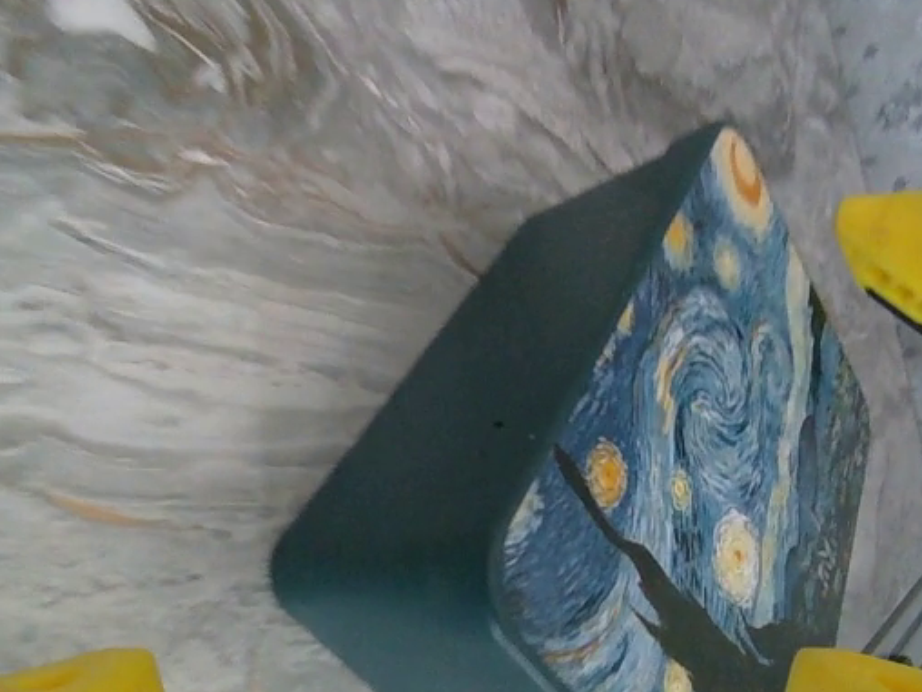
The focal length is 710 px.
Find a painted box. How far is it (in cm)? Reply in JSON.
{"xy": [576, 551], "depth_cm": 12.6}
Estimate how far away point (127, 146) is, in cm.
15.6
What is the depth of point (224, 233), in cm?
16.9
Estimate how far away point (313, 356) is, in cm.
18.2
